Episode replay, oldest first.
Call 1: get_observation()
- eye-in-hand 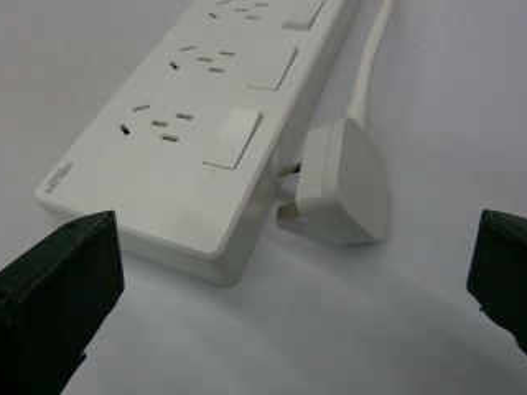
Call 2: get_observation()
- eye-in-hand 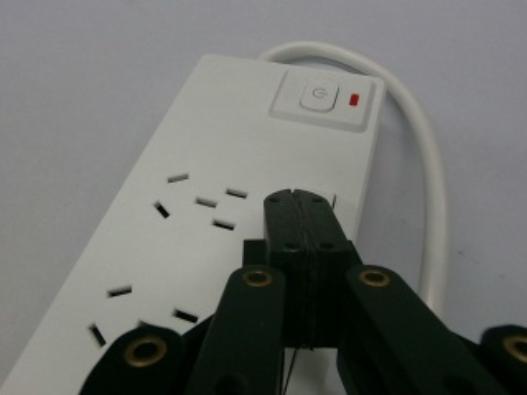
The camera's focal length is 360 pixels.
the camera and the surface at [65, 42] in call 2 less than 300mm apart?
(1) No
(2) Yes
2
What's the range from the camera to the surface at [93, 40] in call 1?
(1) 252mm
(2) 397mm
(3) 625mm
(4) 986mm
1
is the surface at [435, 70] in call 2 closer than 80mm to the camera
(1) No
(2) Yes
1
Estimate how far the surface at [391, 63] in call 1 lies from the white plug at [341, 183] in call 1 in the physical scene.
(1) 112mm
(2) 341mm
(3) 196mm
1
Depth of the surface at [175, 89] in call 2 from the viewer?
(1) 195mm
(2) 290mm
1
